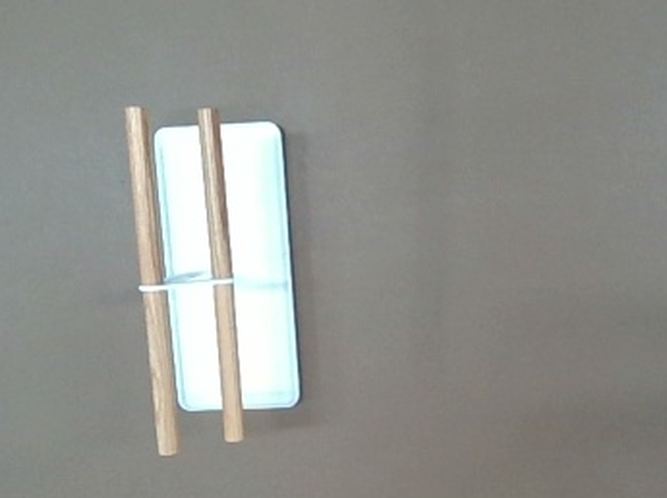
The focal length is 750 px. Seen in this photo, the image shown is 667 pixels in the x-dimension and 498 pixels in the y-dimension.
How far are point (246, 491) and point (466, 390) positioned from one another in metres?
0.216

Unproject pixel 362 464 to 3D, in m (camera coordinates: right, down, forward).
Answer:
(0.025, 0.190, 0.644)

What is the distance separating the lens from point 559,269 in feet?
2.022

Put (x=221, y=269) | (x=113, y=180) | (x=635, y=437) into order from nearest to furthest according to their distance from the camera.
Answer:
(x=221, y=269) → (x=635, y=437) → (x=113, y=180)

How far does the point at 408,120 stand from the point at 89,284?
0.308m

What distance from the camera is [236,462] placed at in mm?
660

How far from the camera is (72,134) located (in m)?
0.673

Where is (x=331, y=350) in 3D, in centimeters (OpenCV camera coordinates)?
(-0.1, 8.8, 64.5)

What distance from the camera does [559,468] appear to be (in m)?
0.619

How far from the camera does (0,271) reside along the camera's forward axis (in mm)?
686

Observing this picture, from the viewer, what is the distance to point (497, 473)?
2.056 feet

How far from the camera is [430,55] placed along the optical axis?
629 millimetres

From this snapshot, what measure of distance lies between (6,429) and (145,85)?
12.92 inches

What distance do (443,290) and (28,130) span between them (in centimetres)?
37.7

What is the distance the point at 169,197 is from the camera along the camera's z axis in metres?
0.657

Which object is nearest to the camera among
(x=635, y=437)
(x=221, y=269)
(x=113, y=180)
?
(x=221, y=269)

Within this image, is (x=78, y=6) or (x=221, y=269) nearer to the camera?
(x=221, y=269)

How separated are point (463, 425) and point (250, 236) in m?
0.243

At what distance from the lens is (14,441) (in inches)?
27.11

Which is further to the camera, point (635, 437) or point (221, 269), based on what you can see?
point (635, 437)

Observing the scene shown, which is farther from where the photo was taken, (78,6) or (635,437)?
(78,6)

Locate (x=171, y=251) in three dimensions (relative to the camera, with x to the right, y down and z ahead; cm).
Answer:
(-13.5, 0.4, 65.7)

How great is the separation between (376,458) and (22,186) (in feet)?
1.257
